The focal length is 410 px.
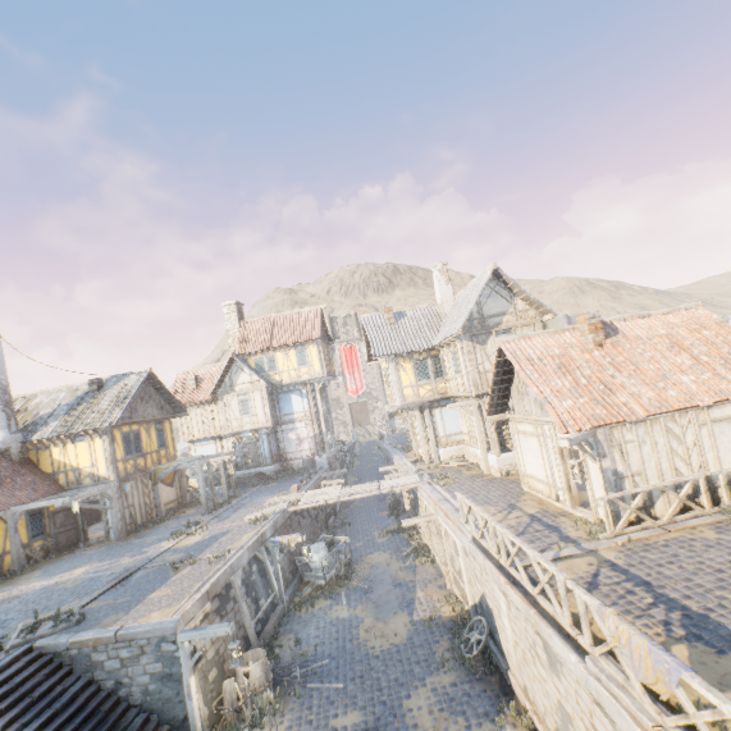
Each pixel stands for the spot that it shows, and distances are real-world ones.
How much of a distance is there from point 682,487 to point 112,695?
54.3 ft

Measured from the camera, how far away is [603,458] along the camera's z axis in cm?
1117

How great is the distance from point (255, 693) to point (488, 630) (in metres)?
7.02

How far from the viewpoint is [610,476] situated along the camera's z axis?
1115cm

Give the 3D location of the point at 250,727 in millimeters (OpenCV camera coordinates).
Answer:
(-3114, 9819, 11169)

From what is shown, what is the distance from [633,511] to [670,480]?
4.47ft

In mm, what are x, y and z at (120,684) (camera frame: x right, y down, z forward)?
(-6522, 8518, 11083)

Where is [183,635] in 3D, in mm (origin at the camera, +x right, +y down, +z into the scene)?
(-4789, 7132, 10913)

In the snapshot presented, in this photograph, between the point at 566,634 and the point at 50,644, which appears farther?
the point at 50,644

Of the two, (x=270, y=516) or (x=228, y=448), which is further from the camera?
(x=228, y=448)

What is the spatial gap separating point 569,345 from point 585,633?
365 inches

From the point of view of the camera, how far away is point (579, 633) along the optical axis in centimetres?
711

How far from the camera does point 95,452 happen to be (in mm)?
21818

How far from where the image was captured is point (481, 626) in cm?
1245

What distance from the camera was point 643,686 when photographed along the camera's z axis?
581 centimetres

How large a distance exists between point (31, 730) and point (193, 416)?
25.8 metres

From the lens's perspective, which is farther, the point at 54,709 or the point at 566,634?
the point at 54,709

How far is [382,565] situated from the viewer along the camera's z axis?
65.3 feet

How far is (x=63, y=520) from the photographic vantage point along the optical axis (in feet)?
69.5

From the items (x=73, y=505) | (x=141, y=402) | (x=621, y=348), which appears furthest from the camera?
(x=141, y=402)

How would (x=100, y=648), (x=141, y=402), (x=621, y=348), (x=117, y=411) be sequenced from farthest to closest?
(x=141, y=402) → (x=117, y=411) → (x=621, y=348) → (x=100, y=648)

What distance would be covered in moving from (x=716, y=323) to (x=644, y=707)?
13.4m

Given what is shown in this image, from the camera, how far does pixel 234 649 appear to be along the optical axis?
36.5ft
